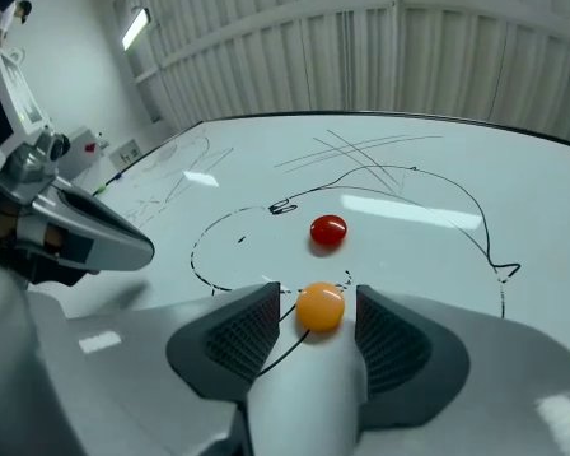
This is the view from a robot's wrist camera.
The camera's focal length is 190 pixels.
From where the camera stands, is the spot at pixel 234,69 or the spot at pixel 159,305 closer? The spot at pixel 159,305.
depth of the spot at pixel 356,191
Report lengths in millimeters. 180 mm.
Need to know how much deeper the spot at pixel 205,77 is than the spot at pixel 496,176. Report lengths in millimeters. 1808 mm.
